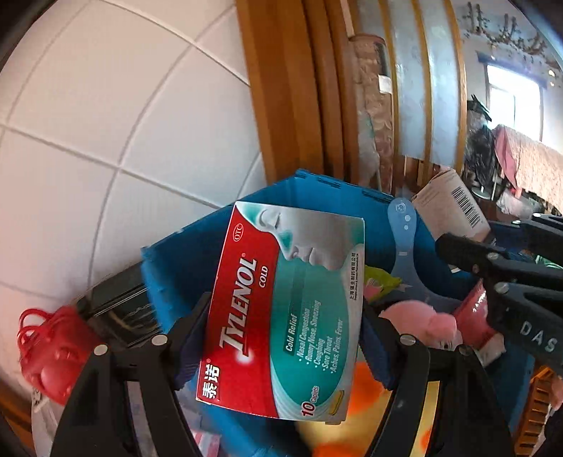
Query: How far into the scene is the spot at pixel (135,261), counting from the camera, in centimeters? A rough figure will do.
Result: about 53 cm
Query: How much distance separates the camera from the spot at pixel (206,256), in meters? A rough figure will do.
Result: about 0.41 m
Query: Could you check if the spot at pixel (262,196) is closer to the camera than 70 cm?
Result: yes
